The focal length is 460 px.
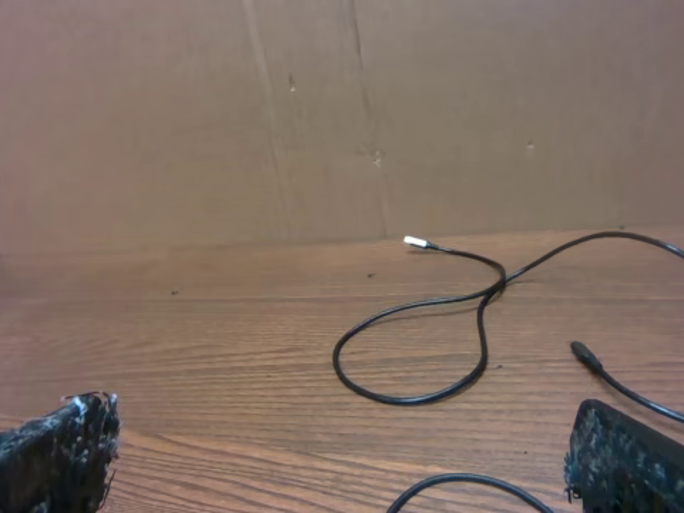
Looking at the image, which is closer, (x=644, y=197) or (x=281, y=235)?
(x=644, y=197)

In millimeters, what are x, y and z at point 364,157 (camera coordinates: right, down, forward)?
(30, -132, 613)

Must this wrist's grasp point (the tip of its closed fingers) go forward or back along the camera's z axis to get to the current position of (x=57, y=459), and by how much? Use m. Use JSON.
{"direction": "back", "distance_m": 0.020}

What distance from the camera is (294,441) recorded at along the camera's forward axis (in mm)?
344

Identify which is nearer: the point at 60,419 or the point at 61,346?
the point at 60,419

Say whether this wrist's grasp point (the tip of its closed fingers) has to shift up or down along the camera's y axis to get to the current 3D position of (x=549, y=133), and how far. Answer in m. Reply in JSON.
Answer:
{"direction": "up", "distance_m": 0.177}

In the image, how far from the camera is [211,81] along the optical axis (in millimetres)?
635

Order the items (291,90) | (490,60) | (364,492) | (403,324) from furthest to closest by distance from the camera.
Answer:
(291,90)
(490,60)
(403,324)
(364,492)

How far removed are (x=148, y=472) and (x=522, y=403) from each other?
11.01 inches

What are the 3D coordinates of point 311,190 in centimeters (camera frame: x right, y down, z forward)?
(-4.3, -9.4, 65.9)

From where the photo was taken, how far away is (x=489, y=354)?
389mm

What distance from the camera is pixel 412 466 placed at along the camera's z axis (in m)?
0.304

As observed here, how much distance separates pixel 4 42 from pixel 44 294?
1.298ft

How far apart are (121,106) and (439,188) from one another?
1.605 ft

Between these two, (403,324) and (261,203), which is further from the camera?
(261,203)

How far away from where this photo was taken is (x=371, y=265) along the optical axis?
0.586 metres

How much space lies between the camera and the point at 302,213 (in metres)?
0.679

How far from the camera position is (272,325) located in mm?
498

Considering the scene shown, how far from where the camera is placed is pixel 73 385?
469 mm

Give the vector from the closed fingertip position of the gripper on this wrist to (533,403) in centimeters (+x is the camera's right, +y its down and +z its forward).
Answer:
(13.7, 7.2, 23.6)

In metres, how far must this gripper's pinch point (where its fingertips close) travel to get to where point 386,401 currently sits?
0.281

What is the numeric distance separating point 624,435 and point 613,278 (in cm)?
43.9

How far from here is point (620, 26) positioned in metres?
0.463

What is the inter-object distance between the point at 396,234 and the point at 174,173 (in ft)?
1.174

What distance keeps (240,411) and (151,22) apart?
535 millimetres

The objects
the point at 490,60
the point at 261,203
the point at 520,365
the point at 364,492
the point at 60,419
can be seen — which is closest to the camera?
the point at 60,419

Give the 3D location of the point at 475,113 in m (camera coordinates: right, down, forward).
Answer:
(0.159, -0.170, 0.545)
